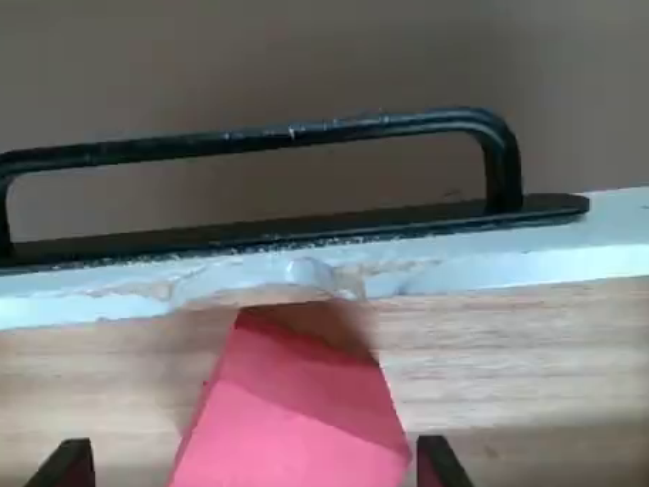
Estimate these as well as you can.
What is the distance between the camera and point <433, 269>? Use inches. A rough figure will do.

5 inches

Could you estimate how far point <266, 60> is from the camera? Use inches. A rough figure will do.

12 inches

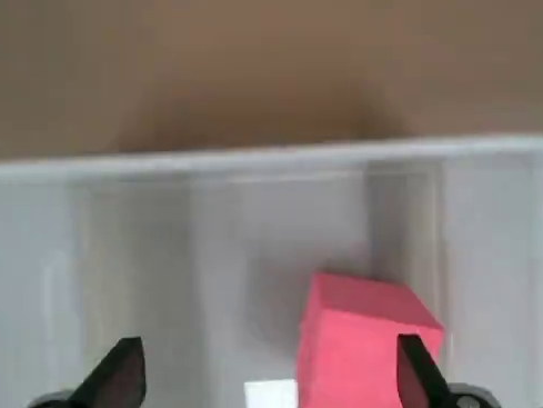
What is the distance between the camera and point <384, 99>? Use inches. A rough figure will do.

10 inches

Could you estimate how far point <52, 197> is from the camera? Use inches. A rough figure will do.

10 inches

